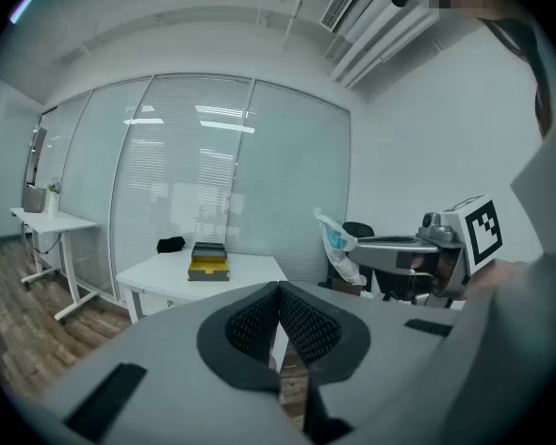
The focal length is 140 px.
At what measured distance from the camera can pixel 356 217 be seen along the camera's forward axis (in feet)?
4.080

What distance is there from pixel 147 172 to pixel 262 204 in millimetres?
1002

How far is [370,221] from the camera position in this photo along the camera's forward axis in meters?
1.130

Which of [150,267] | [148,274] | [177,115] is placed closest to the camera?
[148,274]

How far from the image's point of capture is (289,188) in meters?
1.156

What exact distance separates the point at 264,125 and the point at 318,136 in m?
0.509

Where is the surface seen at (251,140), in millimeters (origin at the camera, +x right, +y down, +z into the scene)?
(-219, -669, 1050)

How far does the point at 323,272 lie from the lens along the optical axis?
4.276 ft

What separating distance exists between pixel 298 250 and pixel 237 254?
0.509 metres

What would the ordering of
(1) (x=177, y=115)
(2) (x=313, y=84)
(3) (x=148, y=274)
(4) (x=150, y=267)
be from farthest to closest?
(2) (x=313, y=84) > (1) (x=177, y=115) > (4) (x=150, y=267) > (3) (x=148, y=274)

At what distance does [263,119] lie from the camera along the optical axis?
1055 mm

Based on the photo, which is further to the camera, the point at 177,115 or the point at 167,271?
the point at 177,115

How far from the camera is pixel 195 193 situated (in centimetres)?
98.6

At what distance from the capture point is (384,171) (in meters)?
1.032

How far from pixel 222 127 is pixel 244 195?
606mm

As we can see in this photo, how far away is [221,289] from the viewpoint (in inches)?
21.34

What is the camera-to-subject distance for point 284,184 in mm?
1143

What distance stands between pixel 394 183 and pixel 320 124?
0.859m

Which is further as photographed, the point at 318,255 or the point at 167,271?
the point at 318,255

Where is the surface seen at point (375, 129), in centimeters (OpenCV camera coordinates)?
(97.6, -90.7, 109.1)

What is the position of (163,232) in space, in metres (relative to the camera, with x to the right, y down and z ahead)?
(-0.910, 0.089, 0.948)

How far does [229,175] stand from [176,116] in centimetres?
74.4

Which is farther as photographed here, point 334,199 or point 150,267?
point 334,199
